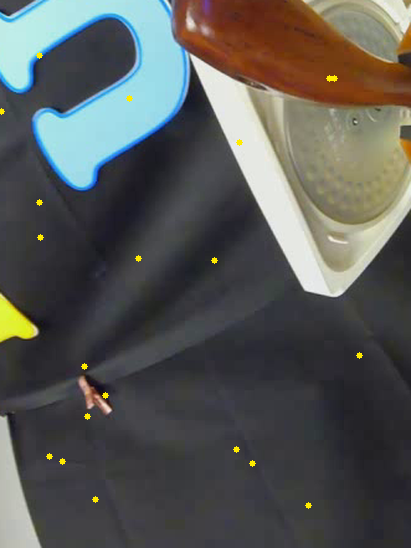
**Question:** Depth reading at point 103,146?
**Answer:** around 23.5 inches

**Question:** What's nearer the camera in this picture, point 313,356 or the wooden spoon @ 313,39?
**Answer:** the wooden spoon @ 313,39

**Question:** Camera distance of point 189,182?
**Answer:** around 26.8 inches

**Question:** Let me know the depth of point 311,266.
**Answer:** around 12.2 inches

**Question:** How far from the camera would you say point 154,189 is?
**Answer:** around 26.4 inches

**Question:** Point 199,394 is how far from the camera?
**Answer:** around 37.9 inches

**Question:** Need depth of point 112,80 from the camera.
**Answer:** around 21.3 inches

